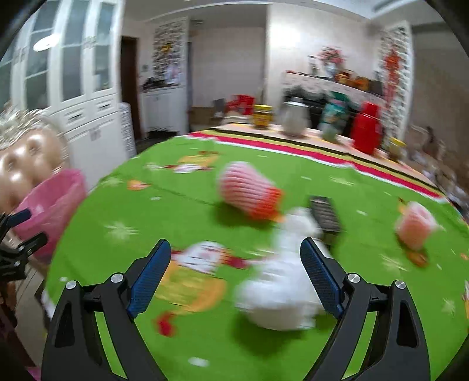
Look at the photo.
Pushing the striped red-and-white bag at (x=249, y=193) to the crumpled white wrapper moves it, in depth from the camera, closer
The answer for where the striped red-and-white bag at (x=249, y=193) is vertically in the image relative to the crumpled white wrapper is up.
